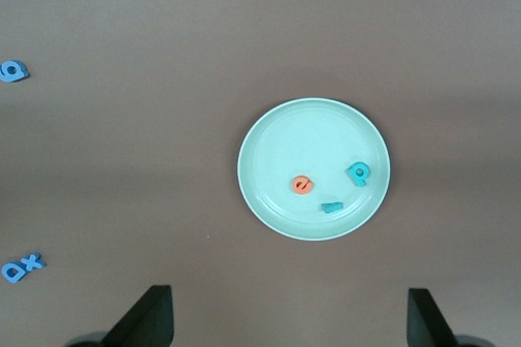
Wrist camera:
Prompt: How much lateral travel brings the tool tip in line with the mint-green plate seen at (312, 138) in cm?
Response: Roughly 0.3 cm to the right.

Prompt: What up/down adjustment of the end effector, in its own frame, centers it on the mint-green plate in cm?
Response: Around 3.4 cm up, I think.

